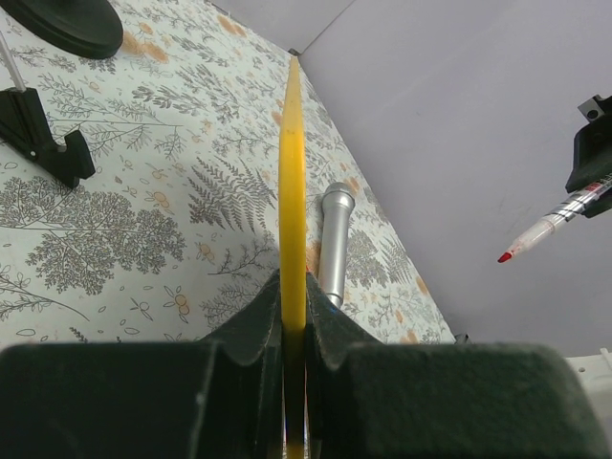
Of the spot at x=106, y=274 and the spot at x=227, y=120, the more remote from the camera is the spot at x=227, y=120.
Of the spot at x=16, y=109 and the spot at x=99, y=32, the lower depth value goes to the spot at x=16, y=109.
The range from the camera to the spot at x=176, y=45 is 47.7cm.
